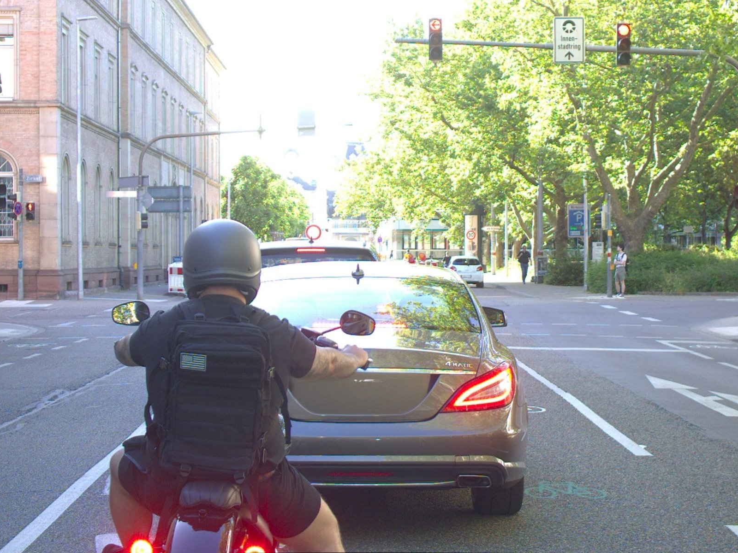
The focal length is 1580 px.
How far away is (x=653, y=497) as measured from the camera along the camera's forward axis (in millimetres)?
9840

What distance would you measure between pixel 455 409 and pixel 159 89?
59.8 m

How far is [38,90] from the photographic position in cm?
4830

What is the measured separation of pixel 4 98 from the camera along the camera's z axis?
48.5m

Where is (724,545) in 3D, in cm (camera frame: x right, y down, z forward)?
(187, 141, 832)

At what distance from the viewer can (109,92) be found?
181 ft

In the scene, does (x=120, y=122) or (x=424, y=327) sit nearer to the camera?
(x=424, y=327)

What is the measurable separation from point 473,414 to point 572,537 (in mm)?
994

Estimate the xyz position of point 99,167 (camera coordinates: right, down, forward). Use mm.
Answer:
(-9167, -3701, 53682)

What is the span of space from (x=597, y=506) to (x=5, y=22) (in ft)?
138

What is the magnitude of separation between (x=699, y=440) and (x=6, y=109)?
38.5 meters

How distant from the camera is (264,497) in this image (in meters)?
4.88

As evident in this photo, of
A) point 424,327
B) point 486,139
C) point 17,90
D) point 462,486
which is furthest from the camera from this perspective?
point 486,139

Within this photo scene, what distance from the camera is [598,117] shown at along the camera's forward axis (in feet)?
182

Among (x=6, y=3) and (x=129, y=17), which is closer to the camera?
(x=6, y=3)

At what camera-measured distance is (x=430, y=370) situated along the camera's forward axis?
317 inches

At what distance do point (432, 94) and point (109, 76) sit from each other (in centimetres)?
2325

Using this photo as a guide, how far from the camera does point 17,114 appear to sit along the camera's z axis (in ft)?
159

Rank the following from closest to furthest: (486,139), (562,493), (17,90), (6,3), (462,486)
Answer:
(462,486) < (562,493) < (6,3) < (17,90) < (486,139)

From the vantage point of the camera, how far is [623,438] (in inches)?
509

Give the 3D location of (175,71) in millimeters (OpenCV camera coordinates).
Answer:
(-8714, -9176, 71221)

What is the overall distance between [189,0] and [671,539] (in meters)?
68.9

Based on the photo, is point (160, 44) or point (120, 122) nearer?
point (120, 122)
